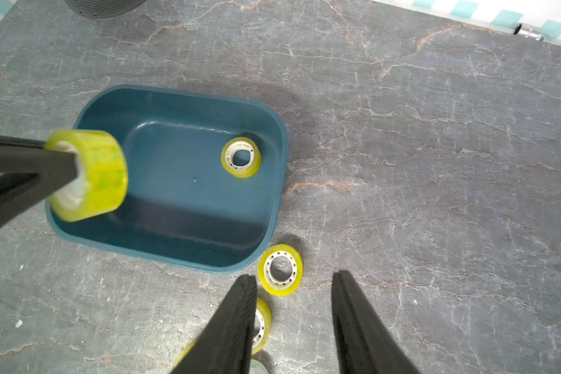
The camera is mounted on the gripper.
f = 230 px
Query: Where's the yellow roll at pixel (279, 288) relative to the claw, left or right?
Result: Left
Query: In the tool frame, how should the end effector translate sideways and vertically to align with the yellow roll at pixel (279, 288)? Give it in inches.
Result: Left by 0.7 inches, then down by 5.4 inches
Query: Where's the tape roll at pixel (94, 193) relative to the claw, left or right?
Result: Left
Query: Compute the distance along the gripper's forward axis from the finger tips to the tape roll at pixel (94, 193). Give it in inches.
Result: Approx. 1.7 inches
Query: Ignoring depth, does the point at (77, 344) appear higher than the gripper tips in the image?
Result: No
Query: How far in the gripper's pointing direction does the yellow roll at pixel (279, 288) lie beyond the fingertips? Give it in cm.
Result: Approx. 10.3 centimetres
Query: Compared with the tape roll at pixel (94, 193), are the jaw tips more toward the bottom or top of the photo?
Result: Bottom
